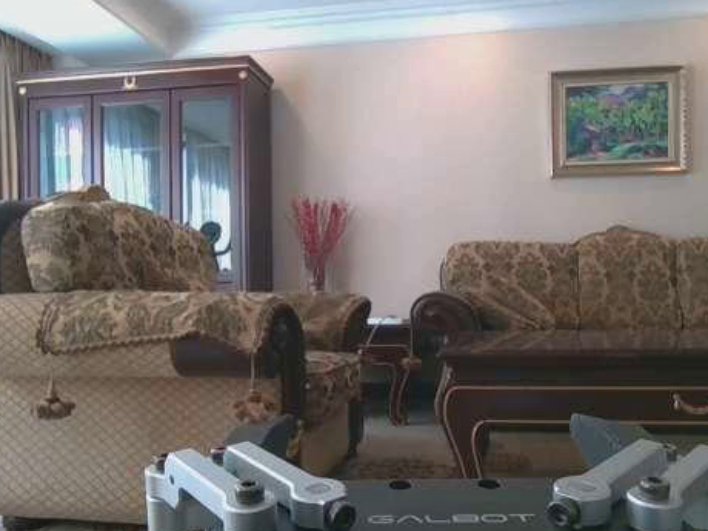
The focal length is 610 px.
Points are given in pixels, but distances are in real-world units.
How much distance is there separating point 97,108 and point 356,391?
2735mm

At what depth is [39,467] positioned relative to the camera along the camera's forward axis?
170.5cm

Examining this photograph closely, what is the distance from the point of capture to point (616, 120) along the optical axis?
3.57m

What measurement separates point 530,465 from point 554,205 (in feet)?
6.22

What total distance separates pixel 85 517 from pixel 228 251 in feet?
7.02

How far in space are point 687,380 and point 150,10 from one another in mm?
3785

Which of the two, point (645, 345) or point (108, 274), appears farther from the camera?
point (108, 274)

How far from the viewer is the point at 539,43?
3.71 meters

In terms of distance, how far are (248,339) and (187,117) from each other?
8.712ft

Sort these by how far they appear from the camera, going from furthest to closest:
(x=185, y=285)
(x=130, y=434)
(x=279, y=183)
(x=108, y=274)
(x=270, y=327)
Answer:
1. (x=279, y=183)
2. (x=185, y=285)
3. (x=108, y=274)
4. (x=130, y=434)
5. (x=270, y=327)

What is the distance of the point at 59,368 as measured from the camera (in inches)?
62.33

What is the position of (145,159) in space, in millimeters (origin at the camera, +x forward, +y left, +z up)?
(3847, 1273, 649)

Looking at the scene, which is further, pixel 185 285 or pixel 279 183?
pixel 279 183

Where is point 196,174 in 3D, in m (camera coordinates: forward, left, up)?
(3.771, 0.948, 0.547)

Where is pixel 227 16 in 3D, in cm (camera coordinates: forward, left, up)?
(412.5, 83.1, 164.4)

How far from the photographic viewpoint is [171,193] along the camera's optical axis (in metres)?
3.76

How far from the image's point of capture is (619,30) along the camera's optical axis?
3.60 meters

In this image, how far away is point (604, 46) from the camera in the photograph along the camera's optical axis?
362.0 cm

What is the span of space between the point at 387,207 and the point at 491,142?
765 millimetres

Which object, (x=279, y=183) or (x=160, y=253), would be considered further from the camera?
(x=279, y=183)

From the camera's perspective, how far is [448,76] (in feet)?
12.54

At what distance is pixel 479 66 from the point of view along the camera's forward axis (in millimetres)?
3783

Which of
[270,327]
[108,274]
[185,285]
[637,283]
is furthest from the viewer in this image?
[637,283]
